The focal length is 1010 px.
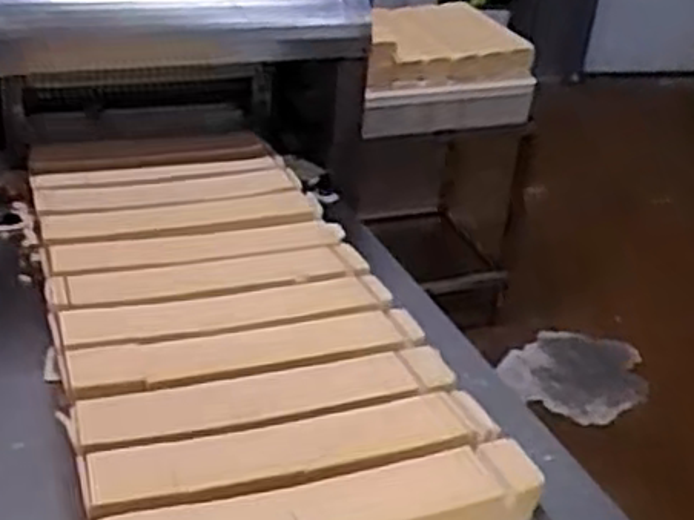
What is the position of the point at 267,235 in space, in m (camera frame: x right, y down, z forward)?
(-0.106, -0.033, 1.373)

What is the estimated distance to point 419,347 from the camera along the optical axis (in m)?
1.131

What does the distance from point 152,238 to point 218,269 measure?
0.453 ft

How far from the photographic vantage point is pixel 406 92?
7.744 feet

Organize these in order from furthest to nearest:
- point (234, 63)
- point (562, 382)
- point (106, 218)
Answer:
point (562, 382)
point (234, 63)
point (106, 218)

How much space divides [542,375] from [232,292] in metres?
1.644

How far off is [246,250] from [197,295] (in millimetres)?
144

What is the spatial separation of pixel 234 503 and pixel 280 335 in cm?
29.6

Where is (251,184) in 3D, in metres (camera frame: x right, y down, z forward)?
(-0.145, -0.114, 1.541)

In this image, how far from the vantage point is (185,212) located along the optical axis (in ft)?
4.852

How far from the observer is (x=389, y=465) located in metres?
0.940

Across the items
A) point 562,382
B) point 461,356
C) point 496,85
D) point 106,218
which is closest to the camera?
point 461,356

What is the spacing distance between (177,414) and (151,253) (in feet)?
1.214

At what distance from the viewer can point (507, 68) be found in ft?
7.816

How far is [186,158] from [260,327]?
51.3 centimetres

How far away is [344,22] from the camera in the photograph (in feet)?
5.170

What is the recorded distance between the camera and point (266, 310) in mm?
1195

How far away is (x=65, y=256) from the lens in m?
1.333

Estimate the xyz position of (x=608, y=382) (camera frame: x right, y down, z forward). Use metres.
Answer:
(0.712, 0.334, 2.742)

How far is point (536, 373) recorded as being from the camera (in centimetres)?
273.2

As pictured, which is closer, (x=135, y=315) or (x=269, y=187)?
(x=135, y=315)

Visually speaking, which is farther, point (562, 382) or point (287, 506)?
point (562, 382)

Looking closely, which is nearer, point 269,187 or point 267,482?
point 267,482
